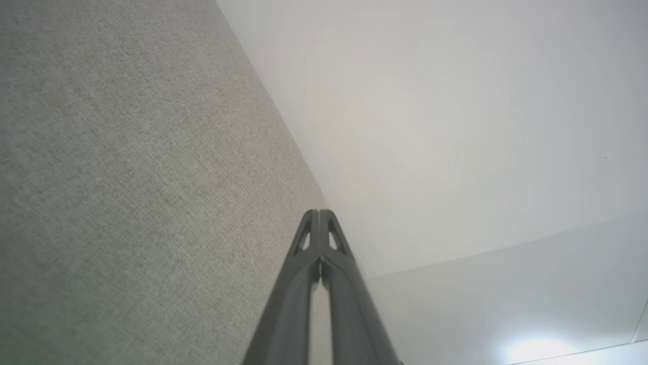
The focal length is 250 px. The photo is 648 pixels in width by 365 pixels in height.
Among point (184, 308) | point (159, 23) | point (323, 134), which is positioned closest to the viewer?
point (184, 308)

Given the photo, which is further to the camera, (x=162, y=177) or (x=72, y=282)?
(x=162, y=177)

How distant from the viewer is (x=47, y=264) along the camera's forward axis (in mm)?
111

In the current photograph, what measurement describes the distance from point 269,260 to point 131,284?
4.82 inches

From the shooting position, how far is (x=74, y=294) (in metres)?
0.116

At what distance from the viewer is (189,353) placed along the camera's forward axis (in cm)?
15.5

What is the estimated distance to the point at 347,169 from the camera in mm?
642

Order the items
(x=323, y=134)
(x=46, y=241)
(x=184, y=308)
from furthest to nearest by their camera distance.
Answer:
(x=323, y=134) → (x=184, y=308) → (x=46, y=241)

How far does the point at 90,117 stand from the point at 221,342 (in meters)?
0.172

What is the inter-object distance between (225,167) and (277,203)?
3.19 inches

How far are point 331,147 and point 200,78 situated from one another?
39.7 centimetres

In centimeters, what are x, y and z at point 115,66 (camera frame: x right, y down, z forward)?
(-14.4, -7.7, 16.9)

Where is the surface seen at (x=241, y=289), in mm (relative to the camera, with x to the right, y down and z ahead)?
(-65, 94, 205)

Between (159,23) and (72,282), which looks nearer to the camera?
(72,282)

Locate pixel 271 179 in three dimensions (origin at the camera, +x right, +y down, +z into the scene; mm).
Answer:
(-59, 5, 300)

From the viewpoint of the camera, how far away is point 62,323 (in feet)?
0.359

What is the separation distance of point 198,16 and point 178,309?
31.1 centimetres

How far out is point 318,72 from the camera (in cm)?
52.3

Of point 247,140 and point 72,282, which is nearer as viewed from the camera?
point 72,282

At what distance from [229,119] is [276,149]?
8.6 cm

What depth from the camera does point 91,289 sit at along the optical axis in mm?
123

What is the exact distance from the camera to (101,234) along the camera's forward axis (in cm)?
13.3

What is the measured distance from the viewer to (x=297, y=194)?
0.344 m
